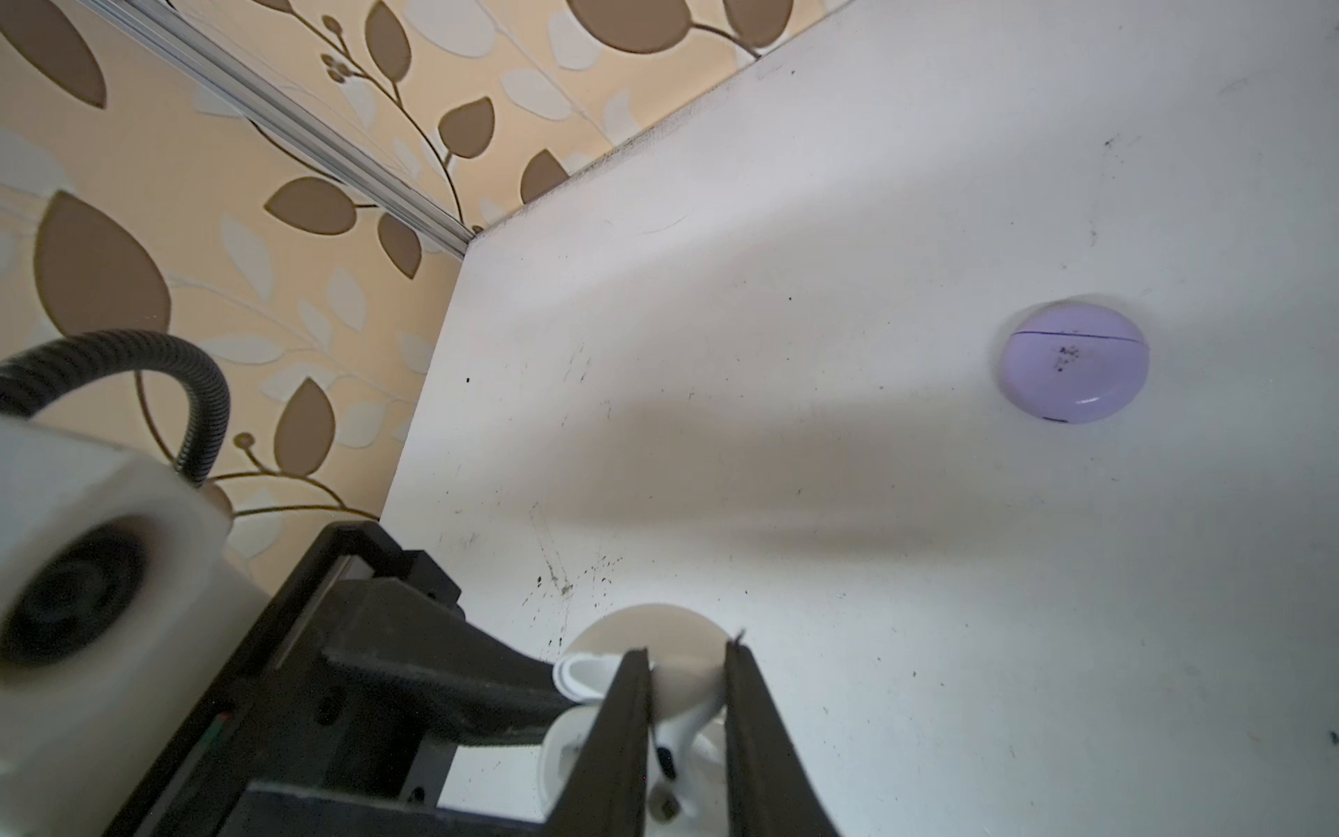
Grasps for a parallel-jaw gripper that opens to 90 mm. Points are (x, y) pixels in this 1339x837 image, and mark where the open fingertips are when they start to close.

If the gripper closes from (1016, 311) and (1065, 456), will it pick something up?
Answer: Yes

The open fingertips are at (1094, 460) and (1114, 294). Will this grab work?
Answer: Yes

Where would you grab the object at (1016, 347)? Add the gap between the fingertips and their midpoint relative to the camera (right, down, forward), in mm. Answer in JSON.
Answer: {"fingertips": [[976, 370], [1184, 373]], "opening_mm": 70, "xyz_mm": [168, -14, 206]}

